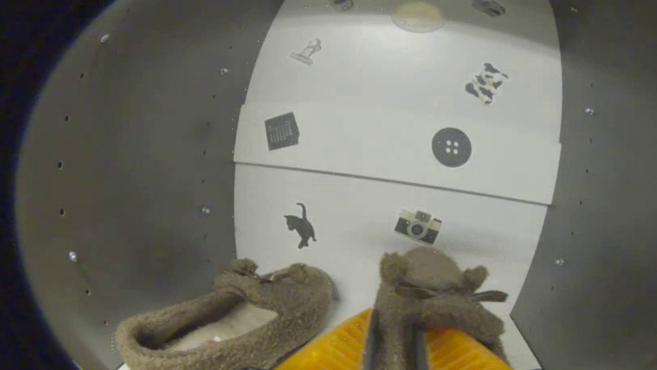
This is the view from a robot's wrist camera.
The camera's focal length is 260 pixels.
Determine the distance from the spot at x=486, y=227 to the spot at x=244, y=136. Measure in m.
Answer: 0.276
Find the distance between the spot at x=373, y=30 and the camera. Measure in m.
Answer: 0.240
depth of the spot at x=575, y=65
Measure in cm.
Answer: 14.9
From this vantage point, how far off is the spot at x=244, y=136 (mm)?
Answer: 285
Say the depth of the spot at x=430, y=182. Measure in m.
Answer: 0.230
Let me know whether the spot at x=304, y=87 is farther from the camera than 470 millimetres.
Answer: no
